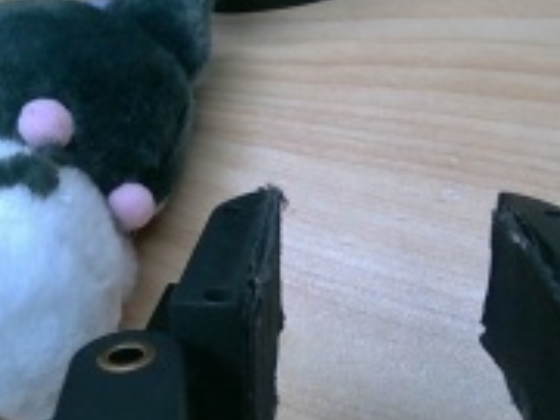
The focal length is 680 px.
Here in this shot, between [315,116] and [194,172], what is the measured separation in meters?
0.036

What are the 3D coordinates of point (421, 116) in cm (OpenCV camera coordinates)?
(3.8, -2.5, 17.7)

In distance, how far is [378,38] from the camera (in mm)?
197

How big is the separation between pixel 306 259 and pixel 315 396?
0.109 ft

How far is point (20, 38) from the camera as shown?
0.492 feet

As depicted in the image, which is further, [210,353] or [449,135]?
[449,135]

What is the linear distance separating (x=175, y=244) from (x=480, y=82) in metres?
0.091

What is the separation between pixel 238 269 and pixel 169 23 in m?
0.109

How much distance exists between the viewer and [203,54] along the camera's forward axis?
0.178 m

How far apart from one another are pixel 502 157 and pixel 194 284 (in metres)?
0.110

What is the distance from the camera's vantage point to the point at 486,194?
0.158 m

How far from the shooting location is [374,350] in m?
0.141

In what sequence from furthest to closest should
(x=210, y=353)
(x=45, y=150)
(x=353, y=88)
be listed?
(x=353, y=88), (x=45, y=150), (x=210, y=353)

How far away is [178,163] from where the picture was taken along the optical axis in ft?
0.537

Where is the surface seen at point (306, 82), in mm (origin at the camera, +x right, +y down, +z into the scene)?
(8, -36, 193)

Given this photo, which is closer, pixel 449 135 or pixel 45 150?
pixel 45 150

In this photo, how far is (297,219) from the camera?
165mm

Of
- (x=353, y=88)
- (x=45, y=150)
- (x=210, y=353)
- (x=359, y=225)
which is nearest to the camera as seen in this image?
(x=210, y=353)

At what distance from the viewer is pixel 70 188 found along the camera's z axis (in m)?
0.131

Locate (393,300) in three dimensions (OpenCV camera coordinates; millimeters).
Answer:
(25, 20, 147)

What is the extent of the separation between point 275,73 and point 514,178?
7.6 cm

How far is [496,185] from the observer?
0.159m

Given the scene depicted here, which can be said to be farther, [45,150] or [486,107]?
[486,107]
